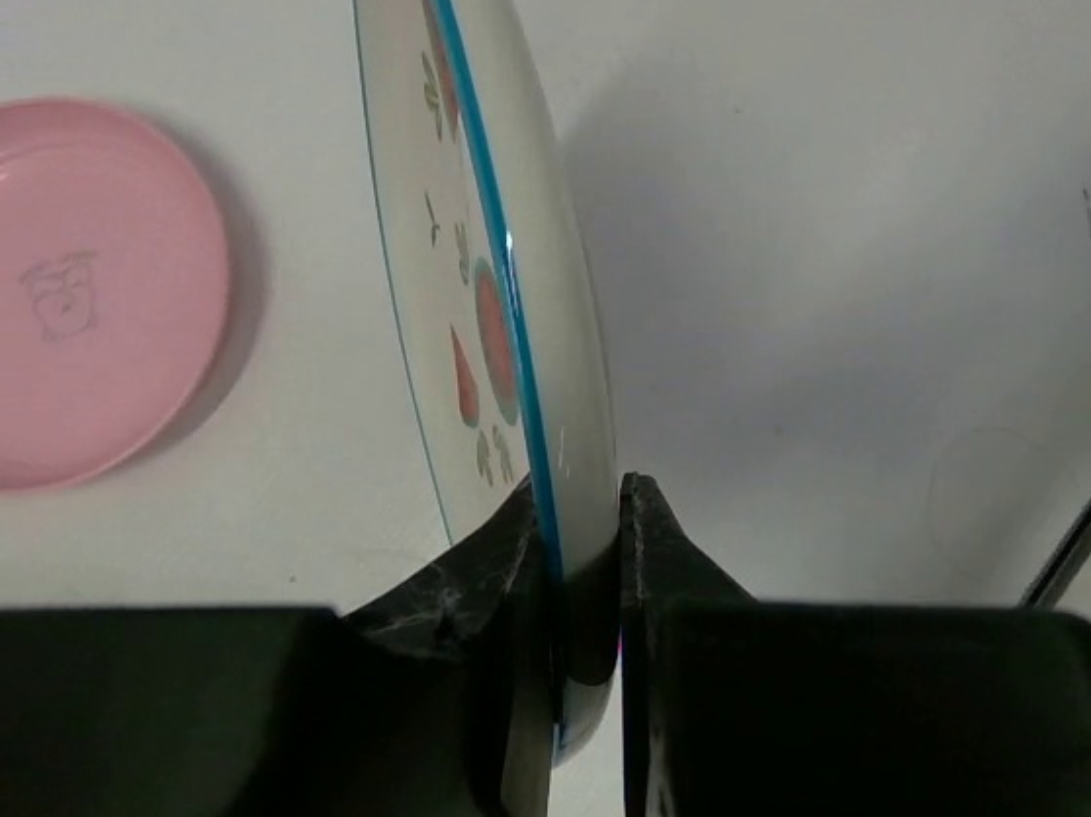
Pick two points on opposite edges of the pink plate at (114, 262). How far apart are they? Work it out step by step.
True span ~ 17.8 cm
Opposite edges: (114, 110), (114, 464)
Span in pixels = 464 - 110 = 354 px
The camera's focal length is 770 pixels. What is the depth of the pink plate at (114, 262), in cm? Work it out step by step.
Depth = focal length * true span / span in pixels = 770 * 17.8 / 354 = 38.7 cm
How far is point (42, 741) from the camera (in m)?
0.031
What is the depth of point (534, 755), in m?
0.102
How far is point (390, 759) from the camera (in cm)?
5.2
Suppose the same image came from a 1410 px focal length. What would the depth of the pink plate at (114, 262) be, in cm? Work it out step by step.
Depth = focal length * true span / span in pixels = 1410 * 17.8 / 354 = 70.9 cm
